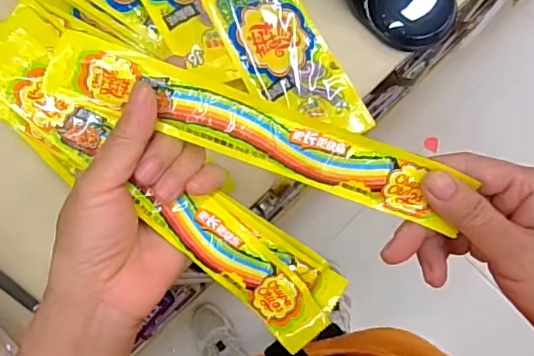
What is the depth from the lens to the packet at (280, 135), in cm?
28.1
